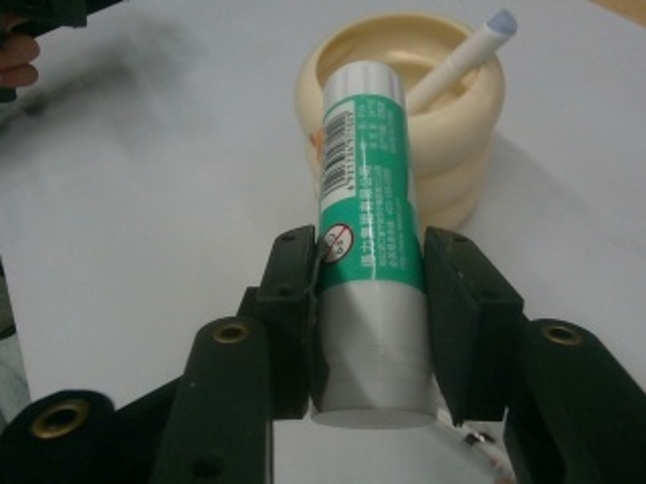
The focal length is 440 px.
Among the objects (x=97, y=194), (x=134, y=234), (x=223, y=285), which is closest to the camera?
(x=223, y=285)

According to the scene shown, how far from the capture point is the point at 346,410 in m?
0.082

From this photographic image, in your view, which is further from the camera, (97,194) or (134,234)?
(97,194)

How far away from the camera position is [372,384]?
8.2 centimetres

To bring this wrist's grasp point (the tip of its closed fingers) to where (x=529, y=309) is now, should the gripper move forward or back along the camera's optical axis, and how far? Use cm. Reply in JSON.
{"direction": "forward", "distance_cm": 12.4}

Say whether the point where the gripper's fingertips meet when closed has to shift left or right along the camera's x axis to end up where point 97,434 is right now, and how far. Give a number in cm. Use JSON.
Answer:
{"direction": "left", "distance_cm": 3.8}

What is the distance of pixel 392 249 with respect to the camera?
9.7 centimetres

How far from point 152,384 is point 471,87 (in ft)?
0.730

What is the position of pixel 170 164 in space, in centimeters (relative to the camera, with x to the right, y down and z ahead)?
(-11.5, -5.9, 33.1)

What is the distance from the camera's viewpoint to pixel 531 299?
0.239 meters

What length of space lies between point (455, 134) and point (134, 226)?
0.223m

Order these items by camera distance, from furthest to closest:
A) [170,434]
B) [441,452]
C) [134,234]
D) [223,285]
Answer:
[134,234] > [223,285] > [441,452] > [170,434]

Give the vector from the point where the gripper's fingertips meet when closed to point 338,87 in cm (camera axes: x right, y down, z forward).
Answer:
(-0.4, -6.0, 4.0)

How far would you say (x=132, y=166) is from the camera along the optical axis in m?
0.335

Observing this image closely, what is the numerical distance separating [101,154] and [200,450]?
35.1 cm

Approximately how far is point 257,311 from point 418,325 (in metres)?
0.035

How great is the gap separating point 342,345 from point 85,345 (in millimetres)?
229

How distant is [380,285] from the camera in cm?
9.2

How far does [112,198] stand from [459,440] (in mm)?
277

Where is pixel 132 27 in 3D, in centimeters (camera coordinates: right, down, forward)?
(-19.2, -21.6, 44.0)

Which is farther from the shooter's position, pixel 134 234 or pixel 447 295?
pixel 134 234

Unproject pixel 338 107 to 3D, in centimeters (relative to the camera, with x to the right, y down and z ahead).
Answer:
(0.5, -4.4, 14.2)

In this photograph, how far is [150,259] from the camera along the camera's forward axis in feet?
0.944

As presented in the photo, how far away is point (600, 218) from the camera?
0.849 ft

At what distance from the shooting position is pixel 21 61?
1.076ft

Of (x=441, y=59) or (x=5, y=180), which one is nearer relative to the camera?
(x=441, y=59)

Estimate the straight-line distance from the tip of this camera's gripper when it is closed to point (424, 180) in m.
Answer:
0.110
